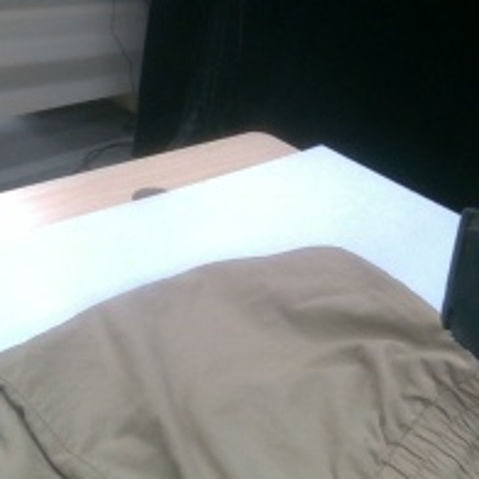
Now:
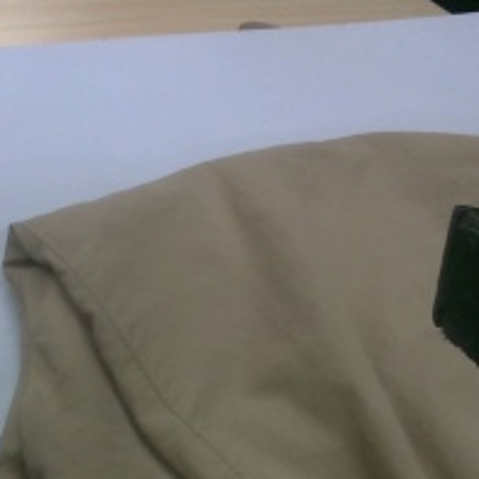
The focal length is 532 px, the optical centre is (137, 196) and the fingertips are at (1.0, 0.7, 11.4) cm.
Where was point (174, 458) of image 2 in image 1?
[70, 475]
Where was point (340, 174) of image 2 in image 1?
[183, 295]
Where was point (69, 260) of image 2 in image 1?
[8, 379]
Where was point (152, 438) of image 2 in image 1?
[58, 467]
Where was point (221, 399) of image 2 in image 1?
[99, 442]
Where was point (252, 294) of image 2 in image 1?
[118, 381]
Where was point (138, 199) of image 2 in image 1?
[49, 336]
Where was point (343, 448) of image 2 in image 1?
[159, 454]
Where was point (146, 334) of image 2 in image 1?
[54, 413]
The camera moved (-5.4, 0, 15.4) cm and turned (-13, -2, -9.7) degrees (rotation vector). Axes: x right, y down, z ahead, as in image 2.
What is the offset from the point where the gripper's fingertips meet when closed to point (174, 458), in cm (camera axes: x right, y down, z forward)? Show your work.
Same point in image 1: (70, 475)
Lens distortion: small
Without the rotation = (70, 475) rotated by (13, 2, 9.7) degrees = (61, 323)
Shift in y = 323 - 458 = -135 px
Pixels from centre = 323 - 196 = 127 px
Depth = (focal length * move down - pixels from centre * move ahead) / shift = (532 * 0 - 127 * 15.4) / (-135) = (0 - 1955.8) / (-135) = -1955.8 / (-135) = 14.5 cm
Right of the camera = (x - centre x) * depth / focal length = (174 - 137) * 14.5 / 532 = 1.0 cm
Down from the camera = (y - centre y) * depth / focal length = (458 - 196) * 14.5 / 532 = 7.1 cm
From the fingertips = (right, down, depth) - fingertips = (1.0, 7.1, 14.5) - (1.0, 0.7, 11.4) = (0.0, 6.4, 3.1) cm
Between the fingers? no
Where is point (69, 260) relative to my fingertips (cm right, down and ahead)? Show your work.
Same point in image 1: (8, 379)
Lens distortion: small
Without the rotation = (8, 379) rotated by (13, 2, 9.7) degrees = (15, 230)
Shift in x = 15 - 69 = -54 px
Pixels from centre = 15 - 137 = -122 px
Depth = (focal length * move right - pixels from centre * move ahead) / shift = (532 * (-5.4) - (-122) * 15.4) / (-54) = (-2872.8 - (-1878.8)) / (-54) = -994 / (-54) = 18.4 cm
Right of the camera = (x - centre x) * depth / focal length = (69 - 137) * 18.4 / 532 = -2.4 cm
Down from the camera = (y - centre y) * depth / focal length = (260 - 196) * 18.4 / 532 = 2.2 cm
From the fingertips = (right, down, depth) - fingertips = (-2.4, 2.2, 18.4) - (1.0, 0.7, 11.4) = (-3.4, 1.5, 7.0) cm
Between the fingers? no
